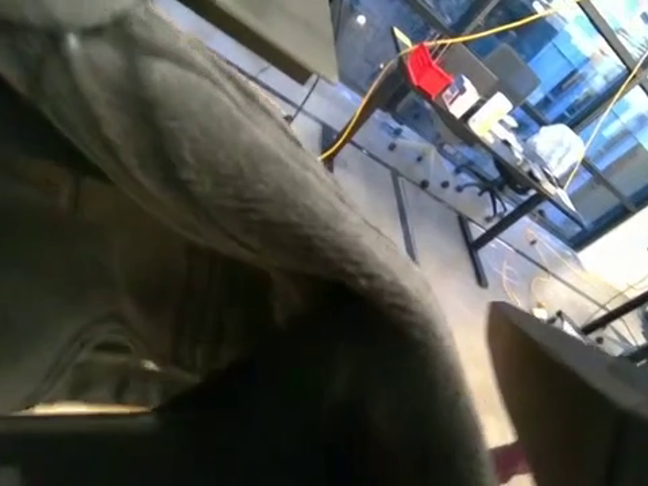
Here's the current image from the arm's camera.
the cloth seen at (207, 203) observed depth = 61 millimetres
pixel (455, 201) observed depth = 3523 millimetres
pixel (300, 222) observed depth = 58 millimetres
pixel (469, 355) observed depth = 2395 millimetres
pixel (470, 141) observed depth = 2198 millimetres
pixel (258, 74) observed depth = 2875 millimetres
